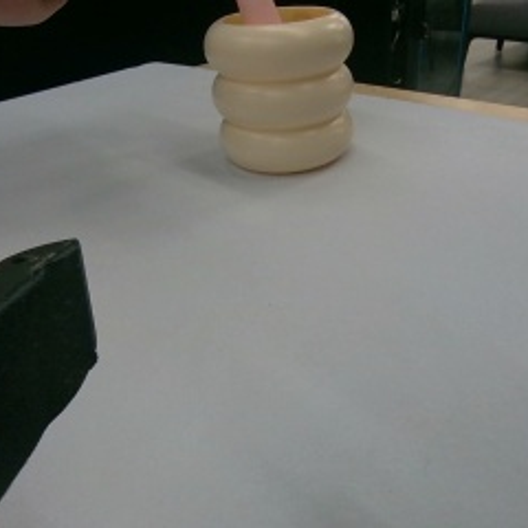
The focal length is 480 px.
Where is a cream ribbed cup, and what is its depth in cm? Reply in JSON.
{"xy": [282, 82], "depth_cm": 30.9}
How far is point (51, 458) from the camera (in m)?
0.168
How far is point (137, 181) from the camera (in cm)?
35.9
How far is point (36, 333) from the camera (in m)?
0.074
